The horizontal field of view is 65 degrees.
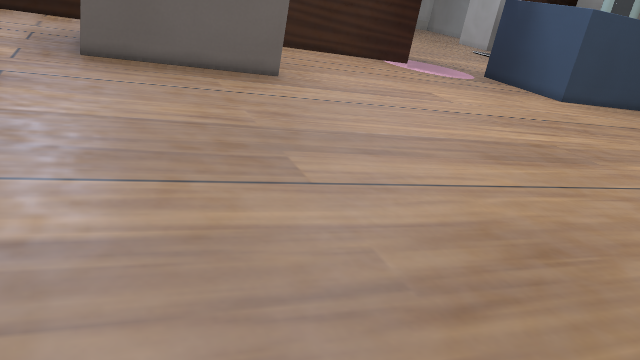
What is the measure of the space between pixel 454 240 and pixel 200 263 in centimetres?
29.4

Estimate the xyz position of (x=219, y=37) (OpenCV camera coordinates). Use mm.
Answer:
(-260, -369, 1297)

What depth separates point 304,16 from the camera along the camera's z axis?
2.08m

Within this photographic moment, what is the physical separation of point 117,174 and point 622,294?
56.9 cm

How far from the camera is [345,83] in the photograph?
1.49 metres

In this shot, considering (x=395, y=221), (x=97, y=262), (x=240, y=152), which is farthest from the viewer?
(x=240, y=152)

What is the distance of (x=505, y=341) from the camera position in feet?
1.34

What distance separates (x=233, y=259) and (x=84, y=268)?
0.399 ft

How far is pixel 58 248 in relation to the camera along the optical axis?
1.376 feet

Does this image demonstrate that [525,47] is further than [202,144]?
Yes

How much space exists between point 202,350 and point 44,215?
0.768 ft

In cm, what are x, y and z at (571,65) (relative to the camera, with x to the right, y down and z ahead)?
(99.0, -45.1, 197.1)

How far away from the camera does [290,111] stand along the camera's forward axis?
1031mm

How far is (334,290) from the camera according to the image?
434mm

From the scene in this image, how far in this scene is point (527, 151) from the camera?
1071mm

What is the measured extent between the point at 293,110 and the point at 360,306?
2.233 ft

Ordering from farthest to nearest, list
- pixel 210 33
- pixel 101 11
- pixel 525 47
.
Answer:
pixel 525 47 → pixel 210 33 → pixel 101 11

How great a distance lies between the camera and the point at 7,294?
0.35 metres

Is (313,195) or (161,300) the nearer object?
(161,300)

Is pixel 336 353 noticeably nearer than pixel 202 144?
Yes

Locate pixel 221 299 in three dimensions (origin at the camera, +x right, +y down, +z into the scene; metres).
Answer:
(-0.077, 0.094, 0.393)

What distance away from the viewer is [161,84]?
1.05 m

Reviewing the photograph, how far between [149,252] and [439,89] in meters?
1.46
